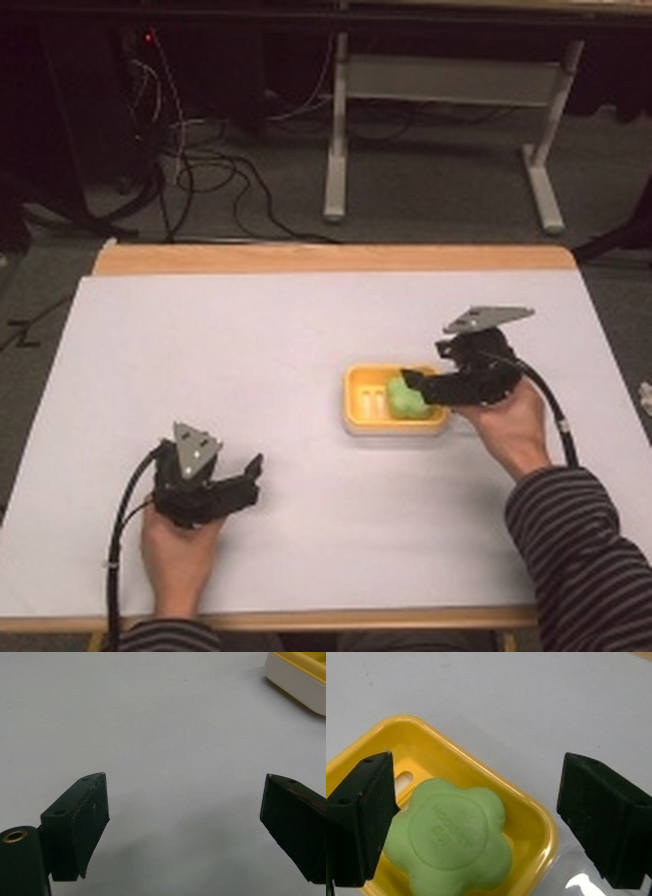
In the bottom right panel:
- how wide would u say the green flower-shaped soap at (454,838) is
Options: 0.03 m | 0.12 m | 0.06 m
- 0.06 m
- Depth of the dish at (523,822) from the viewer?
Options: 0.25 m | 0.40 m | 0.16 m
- 0.16 m
